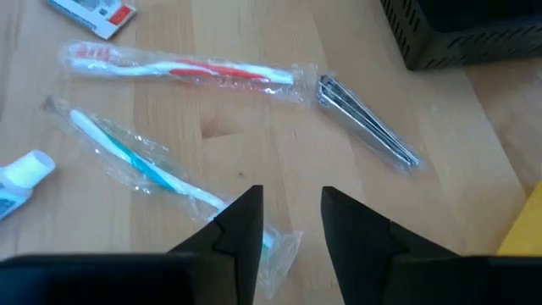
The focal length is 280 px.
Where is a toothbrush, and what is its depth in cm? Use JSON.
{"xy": [181, 68], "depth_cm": 18.9}
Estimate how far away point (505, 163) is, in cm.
16.7
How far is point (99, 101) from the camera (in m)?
0.193
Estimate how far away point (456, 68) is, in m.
0.192
